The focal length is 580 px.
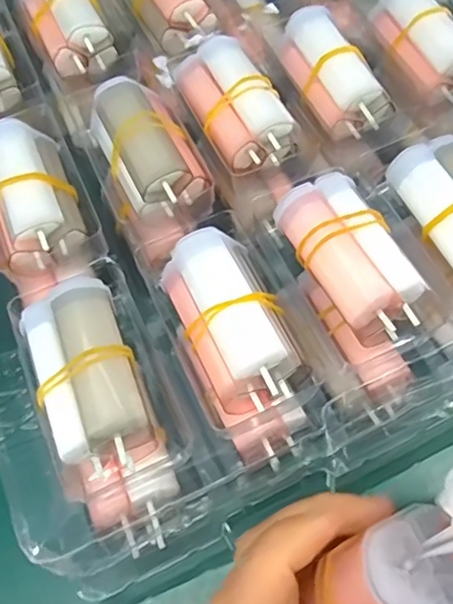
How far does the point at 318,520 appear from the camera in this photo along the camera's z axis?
16.3cm

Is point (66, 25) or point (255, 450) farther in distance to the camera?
point (66, 25)

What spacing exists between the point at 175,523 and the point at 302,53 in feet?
0.724

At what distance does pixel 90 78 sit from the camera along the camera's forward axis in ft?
1.008

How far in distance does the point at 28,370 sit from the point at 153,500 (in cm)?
6.8

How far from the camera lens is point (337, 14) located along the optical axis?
1.079 ft

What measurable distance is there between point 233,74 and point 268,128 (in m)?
0.035

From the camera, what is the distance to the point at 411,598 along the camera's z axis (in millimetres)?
152

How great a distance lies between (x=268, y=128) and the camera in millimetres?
256

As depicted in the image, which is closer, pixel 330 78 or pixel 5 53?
pixel 330 78

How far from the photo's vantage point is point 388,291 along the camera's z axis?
208mm

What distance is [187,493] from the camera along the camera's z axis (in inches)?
9.13

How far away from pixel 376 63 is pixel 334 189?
11.8 centimetres

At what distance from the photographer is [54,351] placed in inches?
8.35

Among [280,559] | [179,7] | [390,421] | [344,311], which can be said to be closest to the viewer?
[280,559]

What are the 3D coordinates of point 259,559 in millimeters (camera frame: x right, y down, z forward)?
(9, 67, 155)

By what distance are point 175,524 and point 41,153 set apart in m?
0.170

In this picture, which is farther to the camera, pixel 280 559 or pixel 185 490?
pixel 185 490

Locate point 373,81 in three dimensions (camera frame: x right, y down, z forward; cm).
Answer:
(6.8, -10.2, 26.4)

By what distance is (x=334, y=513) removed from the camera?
16.7 centimetres

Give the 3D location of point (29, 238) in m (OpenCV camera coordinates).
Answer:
(-0.081, -0.026, 0.242)

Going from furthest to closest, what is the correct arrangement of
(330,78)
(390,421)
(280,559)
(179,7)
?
(179,7) → (330,78) → (390,421) → (280,559)
